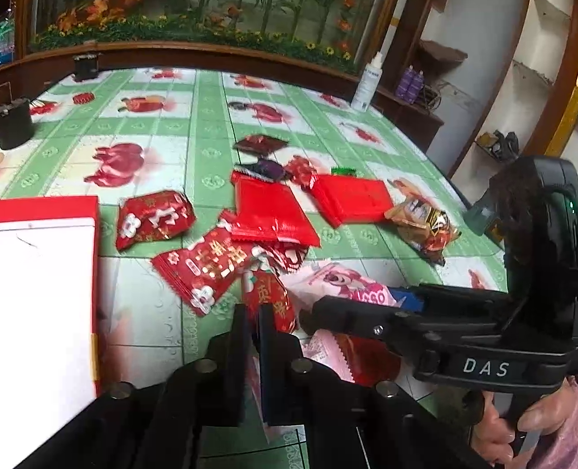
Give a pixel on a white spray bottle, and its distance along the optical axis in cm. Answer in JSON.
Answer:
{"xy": [368, 81], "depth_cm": 60.5}

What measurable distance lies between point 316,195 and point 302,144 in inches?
5.80

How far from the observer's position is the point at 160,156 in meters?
0.270

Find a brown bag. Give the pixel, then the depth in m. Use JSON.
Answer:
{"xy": [422, 224], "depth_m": 0.271}

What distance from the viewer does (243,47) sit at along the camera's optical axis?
1.088 meters

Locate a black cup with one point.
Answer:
(13, 124)

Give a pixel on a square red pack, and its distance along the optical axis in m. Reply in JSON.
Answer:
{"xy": [350, 197], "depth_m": 0.280}

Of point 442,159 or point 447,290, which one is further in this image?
point 442,159

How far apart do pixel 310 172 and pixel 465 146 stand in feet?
4.030

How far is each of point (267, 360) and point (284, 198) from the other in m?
0.167

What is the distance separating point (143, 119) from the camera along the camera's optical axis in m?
0.323

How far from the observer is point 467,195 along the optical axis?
1.219m

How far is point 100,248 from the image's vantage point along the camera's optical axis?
0.170 meters

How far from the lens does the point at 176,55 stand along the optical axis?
3.153ft

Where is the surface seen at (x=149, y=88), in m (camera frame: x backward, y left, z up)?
(-0.415, 0.252, 0.279)

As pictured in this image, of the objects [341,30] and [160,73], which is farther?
[341,30]

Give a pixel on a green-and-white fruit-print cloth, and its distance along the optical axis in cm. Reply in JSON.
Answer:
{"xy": [176, 125], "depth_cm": 32.9}

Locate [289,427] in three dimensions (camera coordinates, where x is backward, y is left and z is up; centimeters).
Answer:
(-13.1, -0.4, -11.1)

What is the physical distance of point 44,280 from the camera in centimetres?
12.9

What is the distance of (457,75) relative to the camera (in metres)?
1.300

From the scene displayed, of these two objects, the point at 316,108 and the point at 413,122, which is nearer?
the point at 316,108

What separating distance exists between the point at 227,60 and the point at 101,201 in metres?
1.157

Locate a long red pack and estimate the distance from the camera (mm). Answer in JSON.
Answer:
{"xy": [270, 211], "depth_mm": 208}
